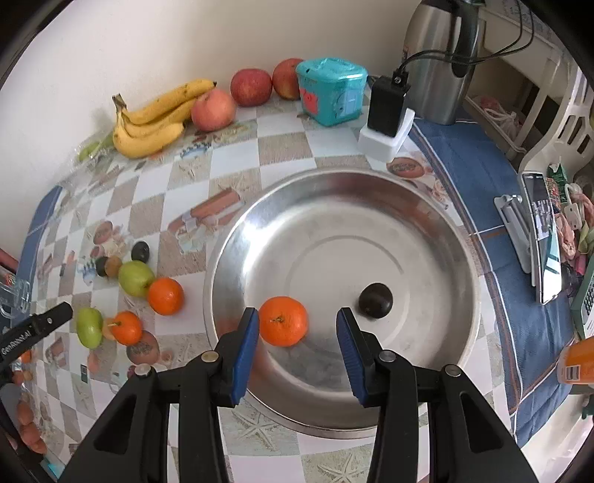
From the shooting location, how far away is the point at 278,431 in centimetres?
15.1

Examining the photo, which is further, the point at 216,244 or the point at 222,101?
the point at 222,101

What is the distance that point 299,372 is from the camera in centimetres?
17.1

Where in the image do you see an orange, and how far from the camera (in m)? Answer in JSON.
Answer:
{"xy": [283, 320], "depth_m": 0.159}

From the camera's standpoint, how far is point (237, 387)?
68mm

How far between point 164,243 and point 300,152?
0.654 feet

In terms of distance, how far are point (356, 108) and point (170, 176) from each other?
28.3 cm

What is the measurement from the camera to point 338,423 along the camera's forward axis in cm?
13.1

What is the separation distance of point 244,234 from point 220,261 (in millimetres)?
33

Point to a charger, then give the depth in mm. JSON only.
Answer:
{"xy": [388, 111], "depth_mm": 199}

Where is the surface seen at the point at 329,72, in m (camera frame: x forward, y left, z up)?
(0.212, -0.041, 0.226)

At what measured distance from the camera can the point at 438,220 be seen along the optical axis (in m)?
0.184

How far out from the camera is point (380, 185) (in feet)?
0.677

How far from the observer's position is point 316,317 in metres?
0.189

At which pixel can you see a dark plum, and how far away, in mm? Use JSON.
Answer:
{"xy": [375, 299], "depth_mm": 169}

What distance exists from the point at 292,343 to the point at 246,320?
69 millimetres

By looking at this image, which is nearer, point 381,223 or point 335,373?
point 335,373

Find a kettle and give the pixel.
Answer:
(438,55)

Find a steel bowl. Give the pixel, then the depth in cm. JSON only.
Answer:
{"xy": [438, 230], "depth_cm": 18.5}

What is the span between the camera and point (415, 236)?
0.202m

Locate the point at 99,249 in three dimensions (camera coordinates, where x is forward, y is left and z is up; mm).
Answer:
(247, 293, 9)

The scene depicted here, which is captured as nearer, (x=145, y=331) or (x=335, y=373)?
(x=335, y=373)
